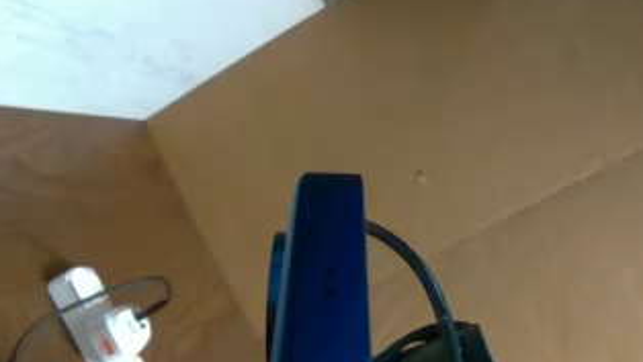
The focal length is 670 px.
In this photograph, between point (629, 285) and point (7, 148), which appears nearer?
point (7, 148)

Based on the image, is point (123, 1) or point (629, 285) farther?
point (629, 285)

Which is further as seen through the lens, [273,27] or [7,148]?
[273,27]

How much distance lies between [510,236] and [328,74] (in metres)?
0.369

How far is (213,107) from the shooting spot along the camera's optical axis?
3.568 feet

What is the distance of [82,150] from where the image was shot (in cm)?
89.4

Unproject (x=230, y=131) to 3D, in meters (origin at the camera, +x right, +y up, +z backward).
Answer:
(-0.148, 0.079, -1.085)

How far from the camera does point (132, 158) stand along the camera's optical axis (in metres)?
1.020

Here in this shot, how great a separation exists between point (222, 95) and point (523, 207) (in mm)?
501

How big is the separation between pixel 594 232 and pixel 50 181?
743 millimetres

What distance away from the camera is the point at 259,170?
1.079 m

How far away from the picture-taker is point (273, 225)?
1082 millimetres

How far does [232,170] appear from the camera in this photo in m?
1.090

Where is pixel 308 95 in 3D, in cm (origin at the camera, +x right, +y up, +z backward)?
(-2.1, 13.3, -104.7)

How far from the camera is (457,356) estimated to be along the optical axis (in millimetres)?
287

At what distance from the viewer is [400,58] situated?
1009mm

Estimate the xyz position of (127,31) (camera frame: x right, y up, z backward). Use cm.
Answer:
(-21.8, 16.8, -75.4)

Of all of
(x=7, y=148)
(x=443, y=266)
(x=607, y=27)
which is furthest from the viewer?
(x=443, y=266)

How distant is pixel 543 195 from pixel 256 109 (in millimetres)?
458

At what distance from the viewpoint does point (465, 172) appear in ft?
3.285

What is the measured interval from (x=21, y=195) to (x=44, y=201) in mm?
36

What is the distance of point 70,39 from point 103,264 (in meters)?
0.268

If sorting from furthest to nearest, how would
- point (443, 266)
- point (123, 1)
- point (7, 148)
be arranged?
1. point (443, 266)
2. point (7, 148)
3. point (123, 1)
